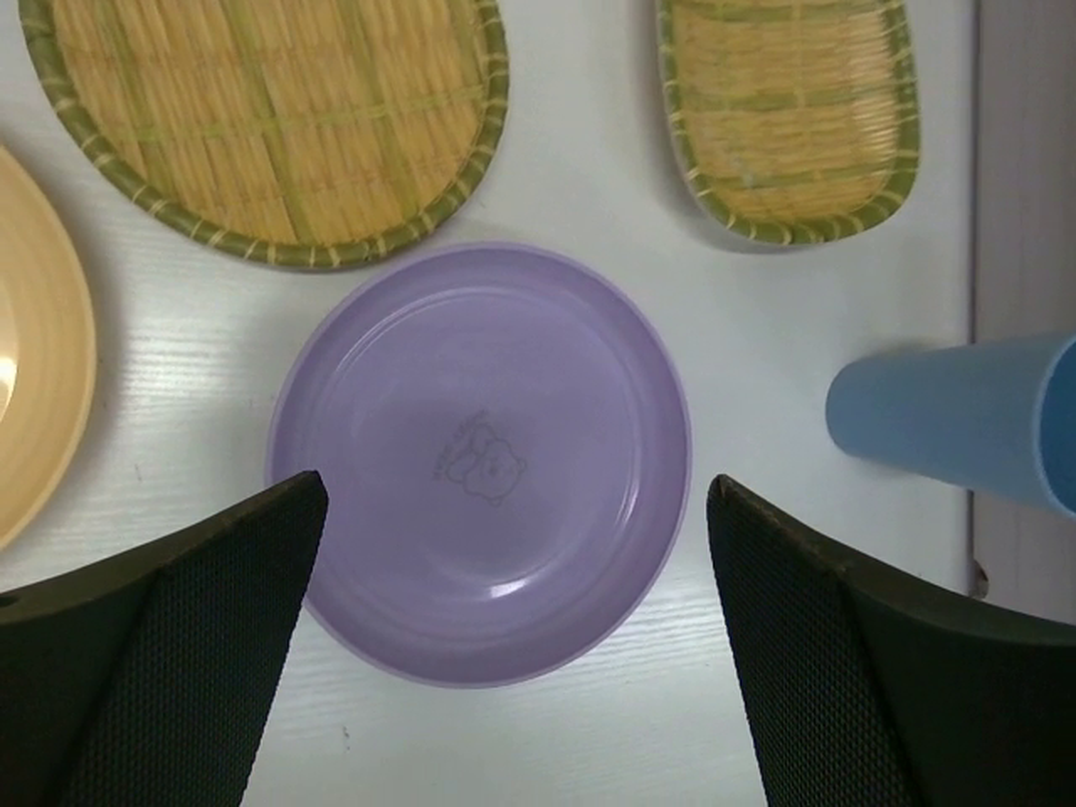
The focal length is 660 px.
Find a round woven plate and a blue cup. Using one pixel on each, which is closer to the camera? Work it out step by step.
Round woven plate: pixel (296, 133), depth ~ 27.0 cm
Blue cup: pixel (977, 416), depth ~ 30.3 cm
Compare the depths: 27.0 < 30.3
Closer: round woven plate
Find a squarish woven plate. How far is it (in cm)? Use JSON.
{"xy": [791, 93], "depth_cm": 36.7}
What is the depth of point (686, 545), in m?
0.364
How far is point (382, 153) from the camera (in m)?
0.281
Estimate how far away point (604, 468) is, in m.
0.337
